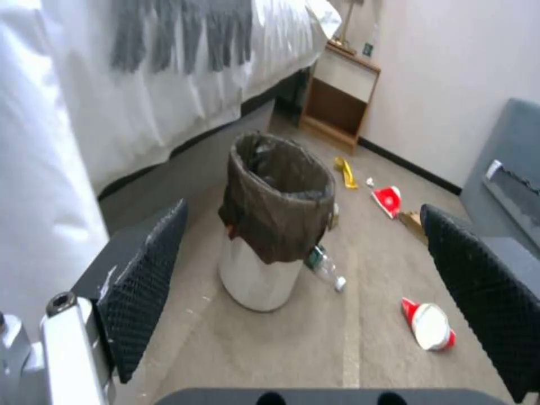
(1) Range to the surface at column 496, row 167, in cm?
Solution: 153.9 centimetres.
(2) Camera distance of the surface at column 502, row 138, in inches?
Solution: 63.9 inches.
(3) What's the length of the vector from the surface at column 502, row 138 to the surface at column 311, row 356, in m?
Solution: 1.722 metres.
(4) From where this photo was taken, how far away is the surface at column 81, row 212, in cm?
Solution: 25.4 centimetres.
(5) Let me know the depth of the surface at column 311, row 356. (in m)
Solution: 0.615 metres.
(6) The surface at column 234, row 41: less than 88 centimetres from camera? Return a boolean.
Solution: True
